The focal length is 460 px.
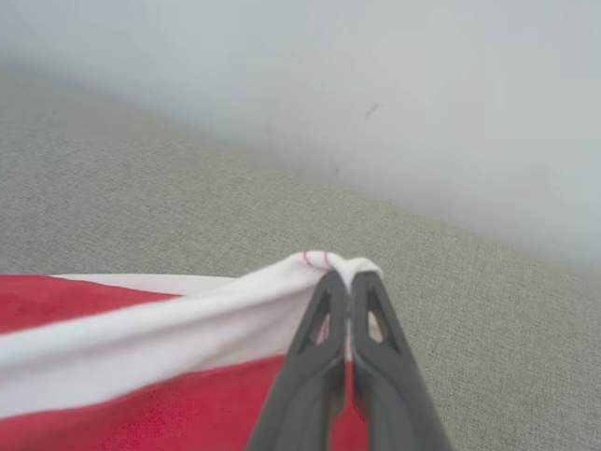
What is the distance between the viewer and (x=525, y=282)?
30.1 cm

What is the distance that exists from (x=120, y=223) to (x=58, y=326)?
0.096 meters

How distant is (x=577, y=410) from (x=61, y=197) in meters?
0.352

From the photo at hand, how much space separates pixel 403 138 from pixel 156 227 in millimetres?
266

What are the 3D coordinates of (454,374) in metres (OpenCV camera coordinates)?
(0.087, 0.084, 0.241)

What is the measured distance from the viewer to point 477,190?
0.463m

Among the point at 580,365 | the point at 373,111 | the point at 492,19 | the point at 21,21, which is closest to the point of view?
the point at 580,365

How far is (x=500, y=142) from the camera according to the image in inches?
16.58

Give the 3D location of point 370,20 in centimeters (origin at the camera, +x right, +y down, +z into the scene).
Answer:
(6.3, -18.1, 41.5)

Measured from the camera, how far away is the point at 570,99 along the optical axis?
0.371 metres

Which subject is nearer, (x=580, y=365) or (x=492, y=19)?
(x=580, y=365)

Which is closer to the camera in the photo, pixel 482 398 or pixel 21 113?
pixel 482 398

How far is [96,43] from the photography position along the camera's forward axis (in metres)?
0.577

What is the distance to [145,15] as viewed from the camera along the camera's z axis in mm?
523

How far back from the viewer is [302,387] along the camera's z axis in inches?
2.82

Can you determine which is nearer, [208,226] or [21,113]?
[208,226]

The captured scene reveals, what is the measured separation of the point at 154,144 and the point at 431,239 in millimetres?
234

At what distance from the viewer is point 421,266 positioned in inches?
11.95

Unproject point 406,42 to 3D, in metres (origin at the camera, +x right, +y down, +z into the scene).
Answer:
(0.095, -0.162, 0.410)

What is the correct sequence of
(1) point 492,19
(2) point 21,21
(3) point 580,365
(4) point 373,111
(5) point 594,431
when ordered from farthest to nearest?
(2) point 21,21, (4) point 373,111, (1) point 492,19, (3) point 580,365, (5) point 594,431

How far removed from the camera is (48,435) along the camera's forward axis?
0.684 ft

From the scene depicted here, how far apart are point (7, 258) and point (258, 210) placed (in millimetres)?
152

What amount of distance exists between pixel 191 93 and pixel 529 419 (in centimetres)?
48.8
